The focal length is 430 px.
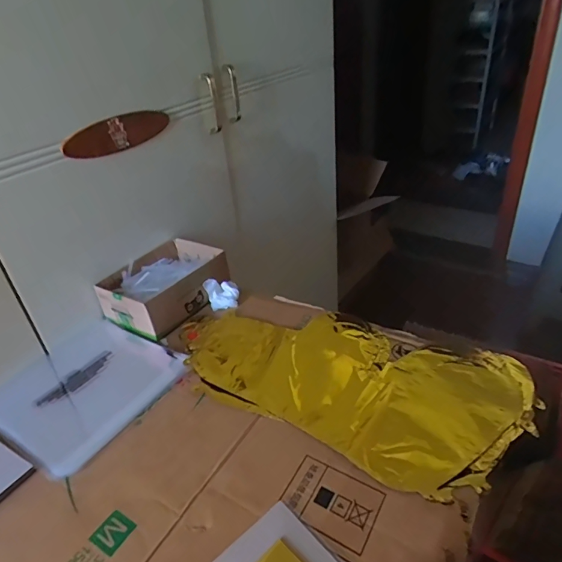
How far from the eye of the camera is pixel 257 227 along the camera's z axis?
1424 mm

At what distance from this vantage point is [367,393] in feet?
1.757

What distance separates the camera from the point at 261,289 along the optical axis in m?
1.487

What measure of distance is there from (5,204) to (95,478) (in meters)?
0.433

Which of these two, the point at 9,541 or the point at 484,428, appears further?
the point at 484,428

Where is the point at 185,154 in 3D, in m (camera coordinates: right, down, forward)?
(-0.182, -0.242, 0.816)

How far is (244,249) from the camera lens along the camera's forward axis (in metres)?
1.376

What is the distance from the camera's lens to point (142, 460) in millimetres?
478

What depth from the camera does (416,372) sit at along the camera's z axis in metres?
0.552

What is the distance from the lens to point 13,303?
62.5cm

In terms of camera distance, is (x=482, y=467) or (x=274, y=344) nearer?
(x=482, y=467)

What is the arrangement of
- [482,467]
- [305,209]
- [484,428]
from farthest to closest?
[305,209], [484,428], [482,467]

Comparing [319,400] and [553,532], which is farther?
[553,532]

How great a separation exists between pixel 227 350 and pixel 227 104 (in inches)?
19.67

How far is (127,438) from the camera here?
1.645ft

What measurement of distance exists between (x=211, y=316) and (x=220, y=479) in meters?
0.295

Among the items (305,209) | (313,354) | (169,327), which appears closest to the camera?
(313,354)

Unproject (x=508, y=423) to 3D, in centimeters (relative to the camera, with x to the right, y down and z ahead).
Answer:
(26.4, 16.6, 49.8)

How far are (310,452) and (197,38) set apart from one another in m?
0.720

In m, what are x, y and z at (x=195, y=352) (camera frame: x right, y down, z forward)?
(-0.124, 0.104, 0.622)

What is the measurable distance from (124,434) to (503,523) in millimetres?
579

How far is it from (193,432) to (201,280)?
10.75 inches

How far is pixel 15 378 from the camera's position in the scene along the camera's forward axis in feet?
2.049
